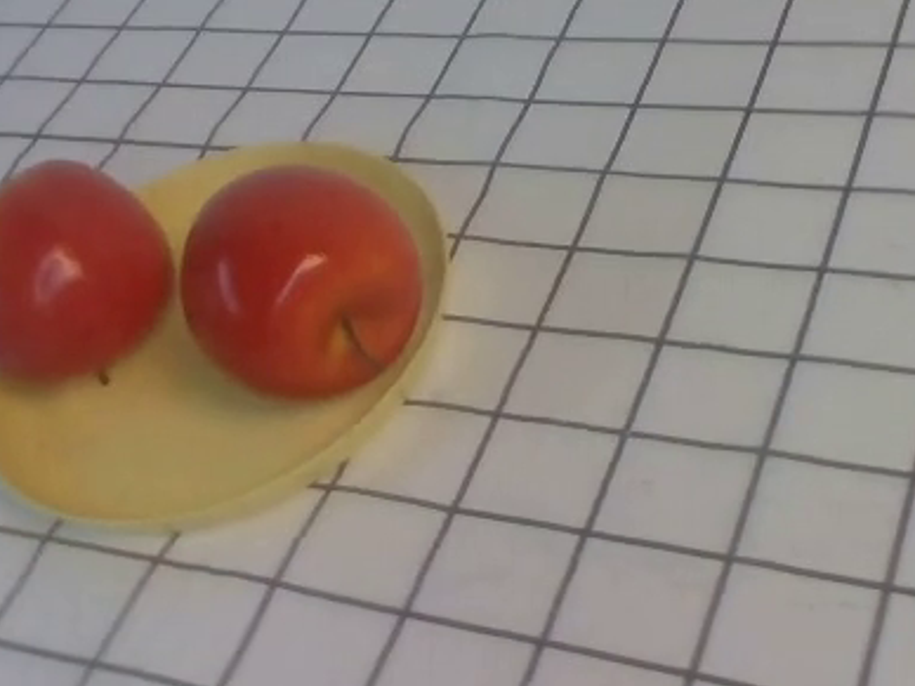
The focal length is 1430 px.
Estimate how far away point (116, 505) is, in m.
0.532
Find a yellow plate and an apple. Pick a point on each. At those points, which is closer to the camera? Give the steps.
Yellow plate: at (170, 446), depth ≈ 54.7 cm
Apple: at (300, 286), depth ≈ 48.3 cm
Comparison: 48.3 < 54.7
Closer: apple
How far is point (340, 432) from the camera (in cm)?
52.9
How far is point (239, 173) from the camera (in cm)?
61.5
